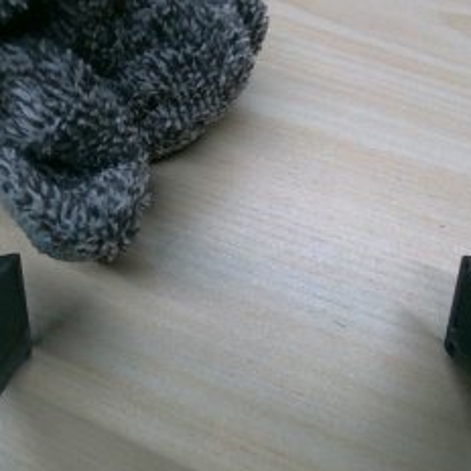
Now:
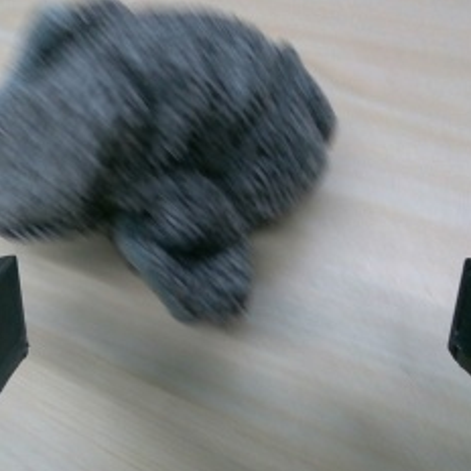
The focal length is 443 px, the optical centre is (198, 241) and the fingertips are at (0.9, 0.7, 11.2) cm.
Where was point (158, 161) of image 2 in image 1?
[0, 19]
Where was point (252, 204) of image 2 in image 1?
[152, 106]
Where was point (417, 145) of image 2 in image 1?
[366, 67]
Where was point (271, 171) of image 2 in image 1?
[174, 61]
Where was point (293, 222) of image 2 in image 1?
[212, 147]
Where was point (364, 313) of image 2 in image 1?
[292, 255]
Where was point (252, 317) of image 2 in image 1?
[154, 257]
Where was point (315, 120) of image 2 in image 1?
[236, 1]
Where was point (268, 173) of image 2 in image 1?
[171, 64]
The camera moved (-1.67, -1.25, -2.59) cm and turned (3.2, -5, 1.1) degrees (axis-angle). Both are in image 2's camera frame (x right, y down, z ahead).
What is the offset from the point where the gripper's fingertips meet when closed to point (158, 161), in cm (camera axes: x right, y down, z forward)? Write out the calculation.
Match in image 1: (0, 19)
Lens distortion: small
Corrected for the turn = (0, 19) rotated by (-3.2, 5, -1.1) degrees = (45, 59)
Disparity in x = 45 - 158 = -113 px
Pixels from centre = 45 - 198 = -153 px
Depth = (focal length * move right - pixels from centre * move ahead) / disparity = (443 * (-1.67) - (-153) * (-2.59)) / (-113) = (-739.81 - 396.27) / (-113) = -1136.08 / (-113) = 10.1 cm
Right of the camera = (x - centre x) * depth / focal length = (158 - 198) * 10.1 / 443 = -0.9 cm
Down from the camera = (y - centre y) * depth / focal length = (161 - 241) * 10.1 / 443 = -1.8 cm
From the fingertips = (right, down, depth) - fingertips = (-0.9, -1.8, 10.1) - (0.9, 0.7, 11.2) = (-1.8, -2.5, -1.1) cm
Would the fingertips close on that exact spot? no
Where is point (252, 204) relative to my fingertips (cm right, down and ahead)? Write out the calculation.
Match in image 1: (152, 106)
Lens distortion: small
Corrected for the turn = (152, 106) rotated by (-3.2, 5, -1.1) degrees = (189, 134)
Disparity in y = 134 - 204 = -70 px
Pixels from centre = 134 - 241 = -107 px
Depth = (focal length * move down - pixels from centre * move ahead) / disparity = (443 * (-1.25) - (-107) * (-2.59)) / (-70) = (-553.75 - 277.13) / (-70) = -830.88 / (-70) = 11.9 cm
Right of the camera = (x - centre x) * depth / focal length = (252 - 198) * 11.9 / 443 = 1.5 cm
Down from the camera = (y - centre y) * depth / focal length = (204 - 241) * 11.9 / 443 = -1.0 cm
From the fingertips = (right, down, depth) - fingertips = (1.5, -1.0, 11.9) - (0.9, 0.7, 11.2) = (0.6, -1.7, 0.7) cm
Would the fingertips close on that exact spot? maybe
